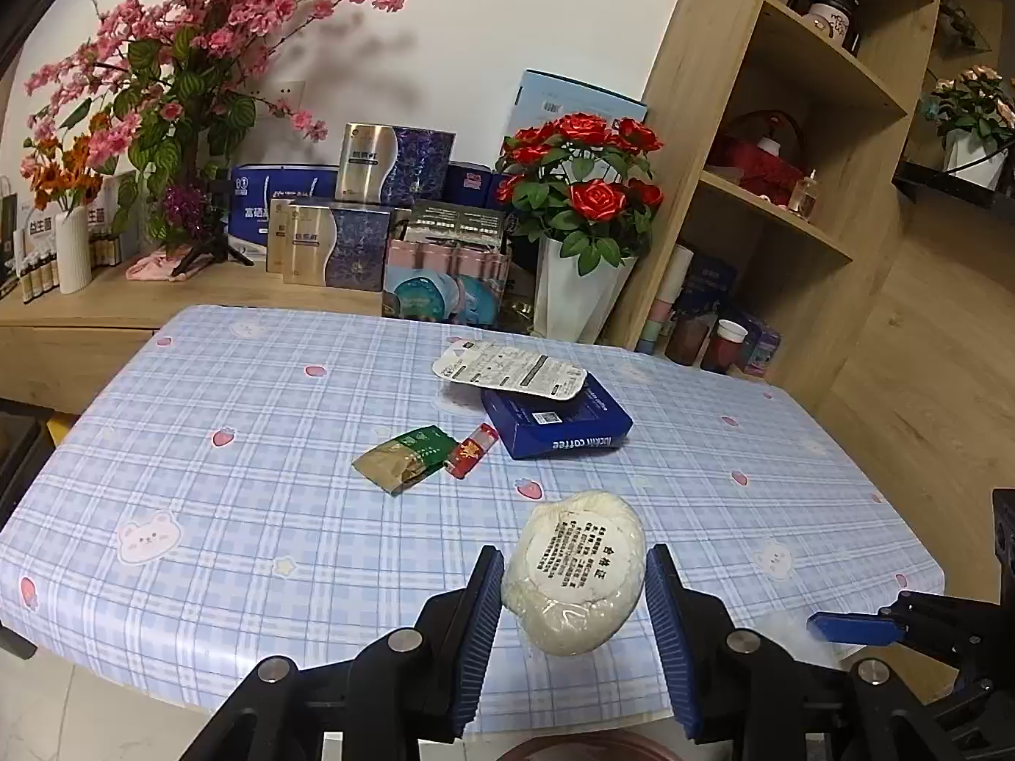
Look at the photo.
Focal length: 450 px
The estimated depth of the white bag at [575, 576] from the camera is 12.1 cm.
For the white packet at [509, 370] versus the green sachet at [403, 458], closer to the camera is the green sachet.
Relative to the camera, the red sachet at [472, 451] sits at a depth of 44.4 cm.
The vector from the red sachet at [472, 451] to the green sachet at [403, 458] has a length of 7.4 cm.
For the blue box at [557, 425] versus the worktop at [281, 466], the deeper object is the blue box.
